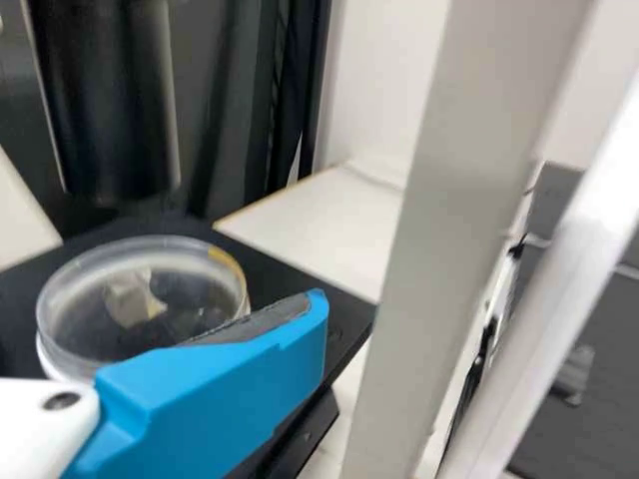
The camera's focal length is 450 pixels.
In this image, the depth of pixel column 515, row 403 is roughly 176 millimeters.
